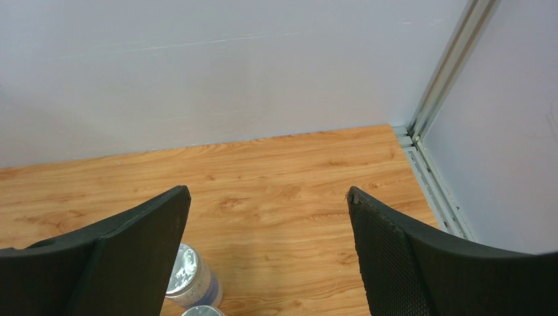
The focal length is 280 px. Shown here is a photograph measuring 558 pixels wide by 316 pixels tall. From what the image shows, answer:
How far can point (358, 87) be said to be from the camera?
0.54m

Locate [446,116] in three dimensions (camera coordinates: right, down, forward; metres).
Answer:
(0.335, -0.078, 0.553)

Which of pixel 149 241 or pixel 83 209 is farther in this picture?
pixel 83 209

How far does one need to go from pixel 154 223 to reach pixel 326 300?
0.39 meters

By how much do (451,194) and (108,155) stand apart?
0.72 m

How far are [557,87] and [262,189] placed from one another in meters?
0.45

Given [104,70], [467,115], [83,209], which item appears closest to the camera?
[104,70]

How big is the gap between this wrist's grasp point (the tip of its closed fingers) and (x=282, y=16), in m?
0.35

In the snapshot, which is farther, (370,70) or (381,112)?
(381,112)

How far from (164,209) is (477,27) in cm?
53.0

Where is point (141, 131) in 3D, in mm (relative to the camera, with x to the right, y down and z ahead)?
(-272, -50, 566)

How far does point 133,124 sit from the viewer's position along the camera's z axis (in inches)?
21.63

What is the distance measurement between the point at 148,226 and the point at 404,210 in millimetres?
493

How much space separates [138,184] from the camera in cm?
56.4

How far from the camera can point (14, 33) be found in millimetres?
395

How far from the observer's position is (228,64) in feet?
1.55

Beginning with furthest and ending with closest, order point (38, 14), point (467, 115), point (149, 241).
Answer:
point (467, 115), point (38, 14), point (149, 241)

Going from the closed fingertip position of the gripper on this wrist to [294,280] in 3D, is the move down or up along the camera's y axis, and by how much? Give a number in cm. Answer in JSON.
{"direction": "down", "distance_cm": 17.6}

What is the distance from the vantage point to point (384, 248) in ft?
0.31

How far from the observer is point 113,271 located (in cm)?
8.4

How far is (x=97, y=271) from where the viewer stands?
0.08 metres

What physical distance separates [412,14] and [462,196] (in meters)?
0.35

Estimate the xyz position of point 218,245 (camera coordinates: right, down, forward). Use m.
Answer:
(-0.098, 0.154, 0.483)

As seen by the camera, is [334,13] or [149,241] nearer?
[149,241]

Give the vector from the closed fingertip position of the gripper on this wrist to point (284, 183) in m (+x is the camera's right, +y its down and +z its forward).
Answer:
(0.022, 0.034, 0.403)

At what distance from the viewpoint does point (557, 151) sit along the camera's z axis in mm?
353

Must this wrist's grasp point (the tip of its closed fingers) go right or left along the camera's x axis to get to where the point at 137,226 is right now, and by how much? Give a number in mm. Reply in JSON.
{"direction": "left", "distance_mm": 42}
